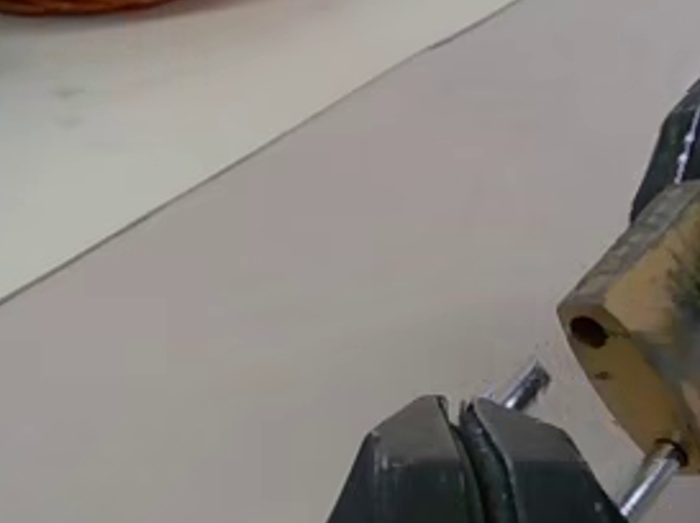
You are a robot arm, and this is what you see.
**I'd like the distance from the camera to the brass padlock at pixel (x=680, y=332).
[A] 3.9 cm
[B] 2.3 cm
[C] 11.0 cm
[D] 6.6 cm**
[C] 11.0 cm

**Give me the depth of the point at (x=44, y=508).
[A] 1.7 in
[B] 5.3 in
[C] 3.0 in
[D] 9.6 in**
[D] 9.6 in

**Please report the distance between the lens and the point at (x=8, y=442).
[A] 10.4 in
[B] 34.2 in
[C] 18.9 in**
[A] 10.4 in

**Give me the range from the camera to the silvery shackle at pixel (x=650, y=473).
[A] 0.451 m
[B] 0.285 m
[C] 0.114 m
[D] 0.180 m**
[C] 0.114 m

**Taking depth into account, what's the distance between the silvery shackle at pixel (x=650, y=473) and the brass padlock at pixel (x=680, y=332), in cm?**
1.7 cm.

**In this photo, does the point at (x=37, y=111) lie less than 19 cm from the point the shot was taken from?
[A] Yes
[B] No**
[B] No

